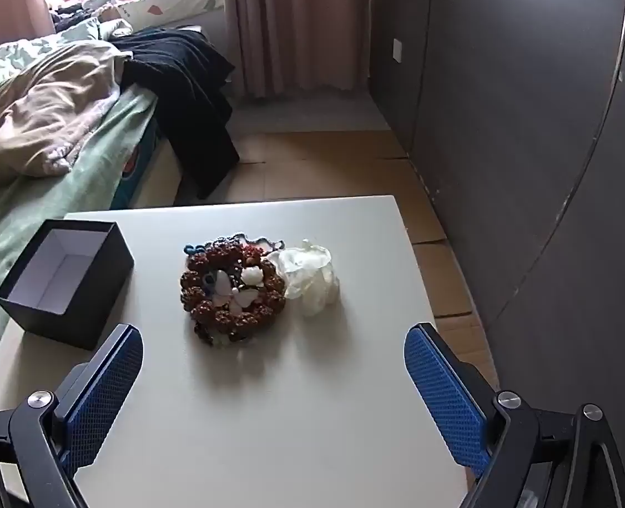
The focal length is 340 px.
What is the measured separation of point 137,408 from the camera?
0.752ft

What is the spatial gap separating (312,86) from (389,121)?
1.525 ft

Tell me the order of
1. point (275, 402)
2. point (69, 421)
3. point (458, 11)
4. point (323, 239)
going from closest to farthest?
1. point (69, 421)
2. point (275, 402)
3. point (323, 239)
4. point (458, 11)

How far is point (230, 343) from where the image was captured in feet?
0.91

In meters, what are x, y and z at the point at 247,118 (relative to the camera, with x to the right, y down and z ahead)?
(-0.296, -0.637, 1.502)

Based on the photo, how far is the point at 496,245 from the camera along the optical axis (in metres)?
0.71

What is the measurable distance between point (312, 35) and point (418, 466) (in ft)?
5.53

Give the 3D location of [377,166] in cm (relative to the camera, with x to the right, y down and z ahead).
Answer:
(24.3, -31.6, 121.9)

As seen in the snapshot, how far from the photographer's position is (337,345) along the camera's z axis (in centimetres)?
27.6

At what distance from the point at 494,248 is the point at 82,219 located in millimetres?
806

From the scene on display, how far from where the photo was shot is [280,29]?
1342mm

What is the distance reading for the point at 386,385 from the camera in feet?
0.82

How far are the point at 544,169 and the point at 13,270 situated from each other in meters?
0.80

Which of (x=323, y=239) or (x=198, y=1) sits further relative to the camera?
(x=198, y=1)

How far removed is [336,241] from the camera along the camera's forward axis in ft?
1.16

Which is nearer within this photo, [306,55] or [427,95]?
[427,95]

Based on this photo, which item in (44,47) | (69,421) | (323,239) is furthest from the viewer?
(44,47)

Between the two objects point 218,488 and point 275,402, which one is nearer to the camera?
point 218,488

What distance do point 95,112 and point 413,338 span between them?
75.5 cm

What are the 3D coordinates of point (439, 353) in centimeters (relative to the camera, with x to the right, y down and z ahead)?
(3.9, 3.0, 9.5)

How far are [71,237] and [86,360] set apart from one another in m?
0.14

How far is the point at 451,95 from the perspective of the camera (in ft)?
2.74

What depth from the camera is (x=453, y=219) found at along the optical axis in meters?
0.93
